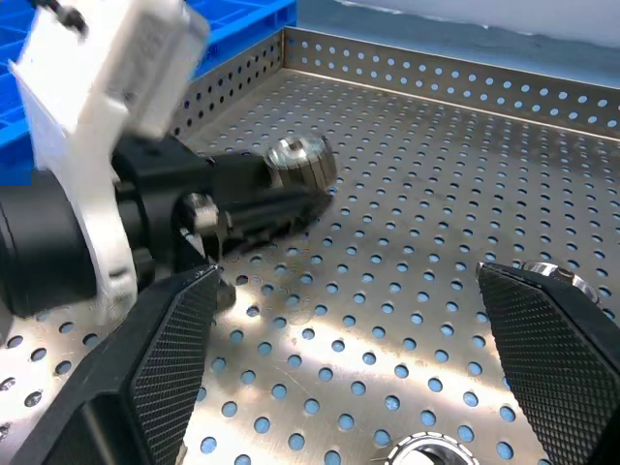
[request] Estimate the camera's range to the spot at (544, 236). [cm] No need to be exact.
[reply] Approx. 26 cm
[request] Depth to the spot at (307, 395), please. [cm] No need to be exact.
[reply] Approx. 18 cm
[request] Need the closer of the spot at (434, 77) and the spot at (90, 100) to the camera.
[reply] The spot at (90, 100)
[request] hey which is further back, the spot at (384, 92) or the spot at (146, 91)
[reply] The spot at (384, 92)
[request] Camera distance of the spot at (120, 350) (cm)? No need to be exact.
[reply] Approx. 6 cm
[request] Work out how far the spot at (544, 236) is from the spot at (307, 395). [cm] No need to be exact.
[reply] Approx. 20 cm
